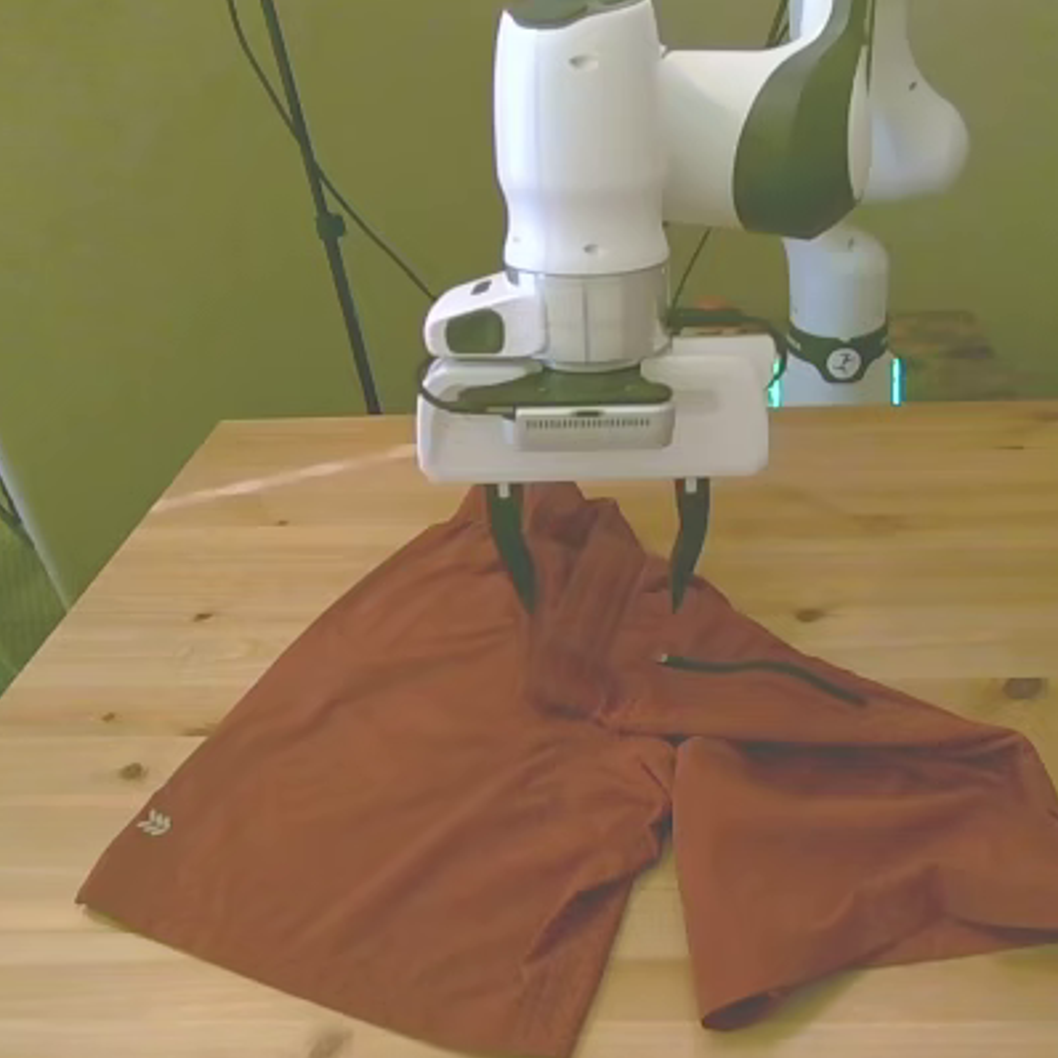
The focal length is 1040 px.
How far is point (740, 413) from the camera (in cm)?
58.5
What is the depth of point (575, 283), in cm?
52.2
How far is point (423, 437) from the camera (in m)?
0.58
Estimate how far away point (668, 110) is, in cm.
55.6
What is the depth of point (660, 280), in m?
0.55
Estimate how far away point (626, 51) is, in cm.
48.7
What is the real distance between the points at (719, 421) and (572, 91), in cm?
19.3
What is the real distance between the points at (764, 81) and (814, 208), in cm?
7.0
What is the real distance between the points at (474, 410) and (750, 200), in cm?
19.0
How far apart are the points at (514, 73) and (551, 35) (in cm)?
2.6
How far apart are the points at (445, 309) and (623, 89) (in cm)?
15.0
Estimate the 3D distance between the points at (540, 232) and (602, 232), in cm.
3.1
